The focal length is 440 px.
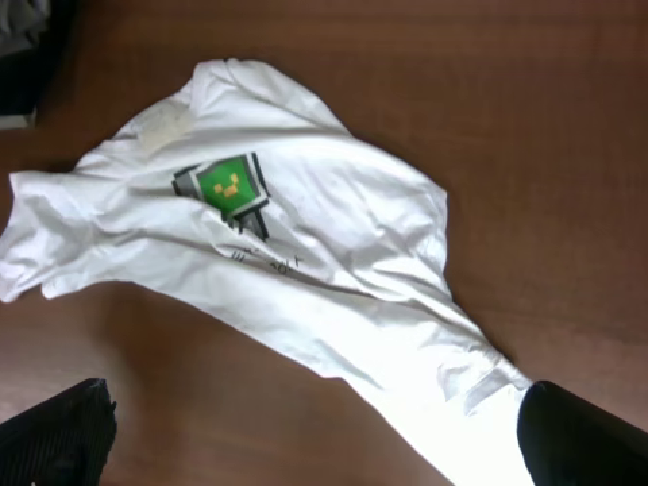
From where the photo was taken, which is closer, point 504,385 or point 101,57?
point 504,385

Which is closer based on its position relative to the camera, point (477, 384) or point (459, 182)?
point (477, 384)

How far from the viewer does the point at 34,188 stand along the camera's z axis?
19.84 inches

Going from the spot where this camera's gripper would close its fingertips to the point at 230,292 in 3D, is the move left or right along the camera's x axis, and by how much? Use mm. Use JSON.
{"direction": "left", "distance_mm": 100}

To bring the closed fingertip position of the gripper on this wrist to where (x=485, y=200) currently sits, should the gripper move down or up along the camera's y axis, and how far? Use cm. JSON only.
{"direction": "up", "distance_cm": 7.8}

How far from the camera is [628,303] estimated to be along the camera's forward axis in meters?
0.42

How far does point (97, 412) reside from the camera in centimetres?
8.9

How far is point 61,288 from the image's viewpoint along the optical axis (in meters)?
0.51

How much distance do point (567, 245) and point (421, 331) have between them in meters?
0.17

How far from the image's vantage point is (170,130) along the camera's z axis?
1.663 feet

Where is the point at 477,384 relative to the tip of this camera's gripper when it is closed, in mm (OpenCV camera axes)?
(136, 89, 290)

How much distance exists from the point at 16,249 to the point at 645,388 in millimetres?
686

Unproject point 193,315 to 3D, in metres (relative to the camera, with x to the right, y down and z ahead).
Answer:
(-0.146, 0.081, 0.489)

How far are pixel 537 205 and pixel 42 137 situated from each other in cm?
59.1

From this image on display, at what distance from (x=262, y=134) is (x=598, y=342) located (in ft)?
1.31

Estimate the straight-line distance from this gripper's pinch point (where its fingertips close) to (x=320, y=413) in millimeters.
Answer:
387

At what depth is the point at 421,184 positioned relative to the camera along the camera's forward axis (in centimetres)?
45.3

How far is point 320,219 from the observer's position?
0.47m

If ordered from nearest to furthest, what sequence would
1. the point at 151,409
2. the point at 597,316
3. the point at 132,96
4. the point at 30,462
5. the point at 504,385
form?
1. the point at 30,462
2. the point at 504,385
3. the point at 597,316
4. the point at 151,409
5. the point at 132,96

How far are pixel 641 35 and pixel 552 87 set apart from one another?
0.10 metres

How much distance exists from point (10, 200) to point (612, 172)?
69.1cm

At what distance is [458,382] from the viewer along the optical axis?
0.39 m

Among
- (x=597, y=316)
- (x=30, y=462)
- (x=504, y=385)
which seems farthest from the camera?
(x=597, y=316)

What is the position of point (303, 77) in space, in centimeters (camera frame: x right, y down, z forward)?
(-2.4, -18.9, 49.8)

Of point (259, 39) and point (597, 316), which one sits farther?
point (259, 39)

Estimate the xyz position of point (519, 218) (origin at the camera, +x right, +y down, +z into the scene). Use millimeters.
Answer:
(196, -25, 443)

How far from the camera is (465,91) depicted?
18.35 inches
